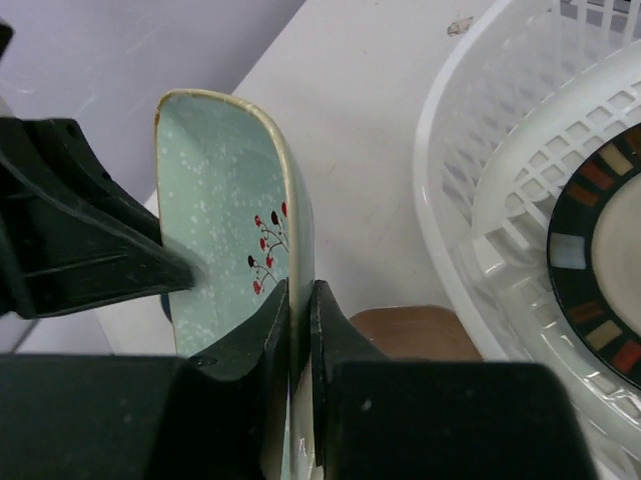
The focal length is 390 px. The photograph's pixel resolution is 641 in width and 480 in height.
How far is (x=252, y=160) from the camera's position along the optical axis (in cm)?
17.6

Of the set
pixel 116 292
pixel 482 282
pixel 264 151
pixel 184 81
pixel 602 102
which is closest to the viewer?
pixel 264 151

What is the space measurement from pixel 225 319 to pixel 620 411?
0.294m

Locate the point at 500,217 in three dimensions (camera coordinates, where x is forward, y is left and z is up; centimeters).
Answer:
(37.7, -17.3, 2.8)

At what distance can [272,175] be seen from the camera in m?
0.170

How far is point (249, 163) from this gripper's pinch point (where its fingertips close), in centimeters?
6.7

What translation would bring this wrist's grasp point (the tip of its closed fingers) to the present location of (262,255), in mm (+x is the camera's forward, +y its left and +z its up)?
(41, 22, 12)

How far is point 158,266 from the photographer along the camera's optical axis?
0.681 feet

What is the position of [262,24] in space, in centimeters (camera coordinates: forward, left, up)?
(63.8, 9.5, 36.4)

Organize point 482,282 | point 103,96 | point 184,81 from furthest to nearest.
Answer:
point 184,81, point 103,96, point 482,282

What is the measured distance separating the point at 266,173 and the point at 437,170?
14.9 cm

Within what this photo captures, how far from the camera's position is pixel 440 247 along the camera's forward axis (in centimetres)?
24.1

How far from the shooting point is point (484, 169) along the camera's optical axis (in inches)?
14.78

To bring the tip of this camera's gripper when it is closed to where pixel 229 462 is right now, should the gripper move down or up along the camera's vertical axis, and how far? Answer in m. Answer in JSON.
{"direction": "down", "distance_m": 0.018}

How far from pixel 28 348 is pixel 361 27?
76.8 centimetres

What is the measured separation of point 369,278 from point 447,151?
178 millimetres

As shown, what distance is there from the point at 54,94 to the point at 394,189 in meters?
0.471

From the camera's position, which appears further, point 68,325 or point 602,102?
point 68,325

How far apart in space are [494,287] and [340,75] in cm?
35.9

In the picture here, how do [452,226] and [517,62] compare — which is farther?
[517,62]

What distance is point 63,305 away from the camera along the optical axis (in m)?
0.207

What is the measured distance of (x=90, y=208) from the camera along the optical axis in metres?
0.200

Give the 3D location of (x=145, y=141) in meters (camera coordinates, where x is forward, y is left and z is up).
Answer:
(0.638, 0.287, 0.171)

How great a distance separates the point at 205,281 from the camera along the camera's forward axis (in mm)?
215

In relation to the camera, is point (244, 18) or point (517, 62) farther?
point (244, 18)

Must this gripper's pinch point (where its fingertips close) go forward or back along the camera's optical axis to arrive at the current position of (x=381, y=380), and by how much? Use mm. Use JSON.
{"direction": "back", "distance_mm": 111}

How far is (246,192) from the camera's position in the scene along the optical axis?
0.187 metres
